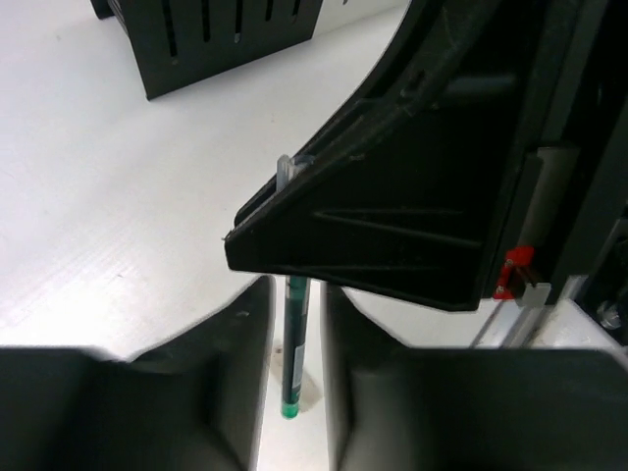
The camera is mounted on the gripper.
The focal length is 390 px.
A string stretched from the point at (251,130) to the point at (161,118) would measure eight centimetres.
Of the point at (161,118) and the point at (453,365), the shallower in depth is the point at (453,365).
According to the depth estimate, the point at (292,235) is twelve centimetres from the camera.
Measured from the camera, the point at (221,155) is thirty-six centimetres away.
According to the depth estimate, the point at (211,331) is nine centimetres from the camera.
